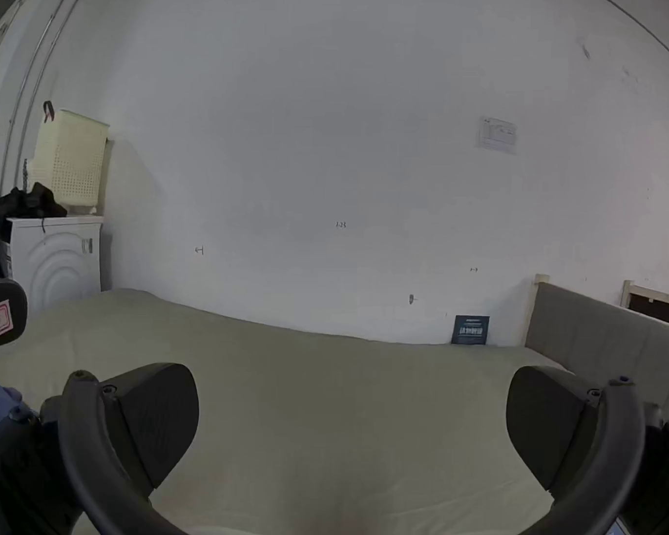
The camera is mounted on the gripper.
(1) Which sits in front relative to the camera, the spot at pixel column 418, row 249 or the spot at pixel column 401, row 447?
Solution: The spot at pixel column 401, row 447
(2) Estimate how far from the lens the spot at pixel column 439, row 168 is.
Solution: 106.8 centimeters
(3) How far is the spot at pixel column 176, row 165 to the spot at pixel column 264, row 57?
Solution: 66.8 centimeters
(4) How far does the spot at pixel column 176, row 165 lie from the point of view of this shot?
Solution: 114.0 centimeters
(5) What's the z-distance of the spot at pixel column 300, row 72 from the camera?
Solution: 103.3 centimeters
(6) Compute the depth of the spot at pixel column 452, row 317 in camera coordinates.
Solution: 116.9 centimeters
(7) Give me the direct distance from the spot at pixel column 452, row 317 to the spot at pixel column 418, row 249.
Solution: 35.4 centimeters
